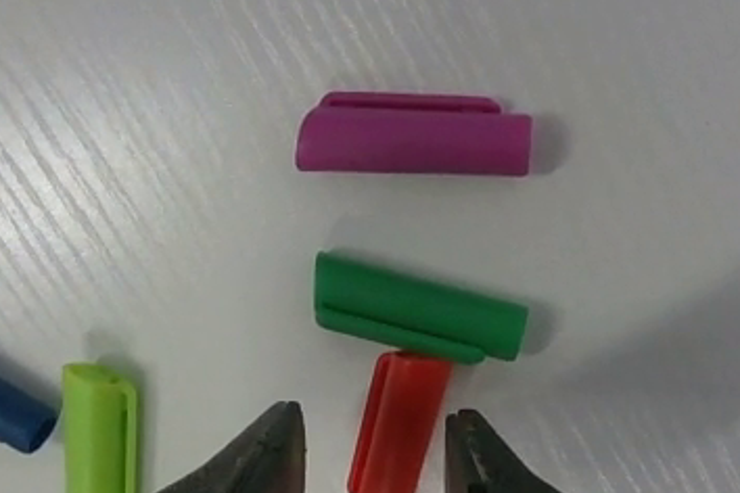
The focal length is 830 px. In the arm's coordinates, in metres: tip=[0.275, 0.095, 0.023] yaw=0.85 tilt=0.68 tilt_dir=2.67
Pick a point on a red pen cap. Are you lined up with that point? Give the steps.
Red pen cap: pixel (406, 393)
Spot straight below the gripper: (399, 405)
Offset right in the image ≈ 0.001 m
Offset up in the image ≈ 0.002 m
Image right, in the arm's axes = (cos(yaw), sin(yaw)) = (cos(0.85), sin(0.85)) = (0.660, 0.751)
Image up, in the arm's axes = (-sin(yaw), cos(yaw)) = (-0.751, 0.660)
Move = offset right · image right + offset up · image up = 0.001 · (0.660, 0.751) + 0.002 · (-0.751, 0.660) = (-0.001, 0.002) m
Target = tip + move = (0.275, 0.095) + (-0.001, 0.002) = (0.274, 0.097) m
Length of the move = √((-0.001)² + 0.002²) = 0.002 m
Lined up (within 0.02 m)? 0.002 < 0.02, so yes
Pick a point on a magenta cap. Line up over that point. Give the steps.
Magenta cap: pixel (360, 132)
Spot straight below the gripper: (399, 405)
Offset right in the image ≈ -0.007 m
Offset up in the image ≈ 0.050 m
Image right, in the arm's axes = (cos(yaw), sin(yaw)) = (cos(0.85), sin(0.85)) = (0.660, 0.751)
Image up, in the arm's axes = (-sin(yaw), cos(yaw)) = (-0.751, 0.660)
Move = offset right · image right + offset up · image up = -0.007 · (0.660, 0.751) + 0.050 · (-0.751, 0.660) = (-0.042, 0.028) m
Target = tip + move = (0.275, 0.095) + (-0.042, 0.028) = (0.233, 0.123) m
Length of the move = √((-0.042)² + 0.028²) = 0.050 m
Already lined up (within 0.02 m)? 0.050 ≥ 0.02, so no
